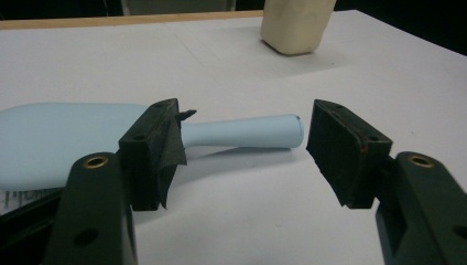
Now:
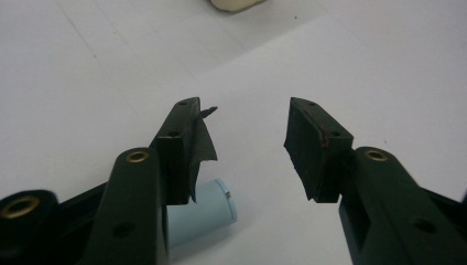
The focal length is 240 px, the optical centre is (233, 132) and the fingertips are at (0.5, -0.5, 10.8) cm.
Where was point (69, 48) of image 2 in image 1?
[184, 57]
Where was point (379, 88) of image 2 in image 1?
[400, 106]
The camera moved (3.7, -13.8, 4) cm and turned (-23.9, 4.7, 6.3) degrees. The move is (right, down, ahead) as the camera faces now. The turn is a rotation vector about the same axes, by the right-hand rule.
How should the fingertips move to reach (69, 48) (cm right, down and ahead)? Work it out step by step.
Same point in image 1: (184, 57)
Lens distortion: small
With the camera's turn undone = (184, 57) rotated by (23.9, -4.7, -6.3) degrees = (130, -73)
Shift in y = -73 - 48 = -121 px
Pixels from centre = -73 - 132 = -205 px
Depth = (focal length · move down - pixels from centre · move ahead) / shift = (240 · (-13.8) - (-205) · 4) / (-121) = (-3312 - (-820)) / (-121) = -2492 / (-121) = 20.6 cm
Right of the camera ≈ -14.2 cm
Down from the camera ≈ -7.4 cm
Offset = (right, down, depth) - fingertips = (-14.2, -7.4, 20.6) - (0.5, -0.5, 10.8) = (-14.7, -6.9, 9.8) cm
Would the fingertips close on that exact spot? no
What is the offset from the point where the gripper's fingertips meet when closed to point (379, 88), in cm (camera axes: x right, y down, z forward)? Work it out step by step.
Same point in image 1: (400, 106)
Lens distortion: small
With the camera's turn undone = (400, 106) rotated by (23.9, -4.7, -6.3) degrees = (386, -23)
Shift in y = -23 - 88 = -111 px
Pixels from centre = -23 - 132 = -155 px
Depth = (focal length · move down - pixels from centre · move ahead) / shift = (240 · (-13.8) - (-155) · 4) / (-111) = (-3312 - (-620)) / (-111) = -2692 / (-111) = 24.3 cm
Right of the camera = (x - centre x) · depth / focal length = (379 - 233) · 24.3 / 240 = 14.8 cm
Down from the camera = (y - centre y) · depth / focal length = (88 - 132) · 24.3 / 240 = -4.5 cm
Offset = (right, down, depth) - fingertips = (14.8, -4.5, 24.3) - (0.5, -0.5, 10.8) = (14.3, -4.0, 13.5) cm
Would the fingertips close on that exact spot? no
